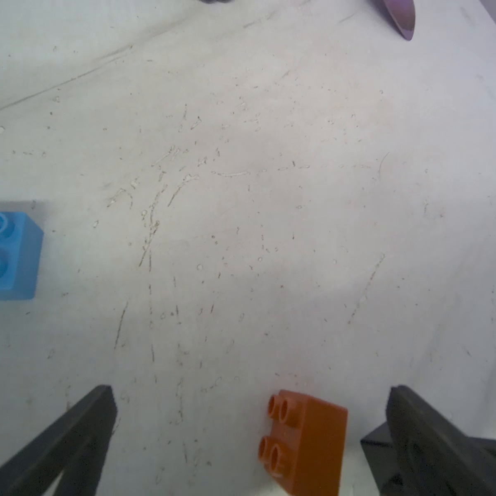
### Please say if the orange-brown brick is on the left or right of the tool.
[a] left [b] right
[b] right

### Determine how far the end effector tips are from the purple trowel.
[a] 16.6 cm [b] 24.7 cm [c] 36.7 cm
[c] 36.7 cm

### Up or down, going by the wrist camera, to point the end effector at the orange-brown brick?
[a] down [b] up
[a] down

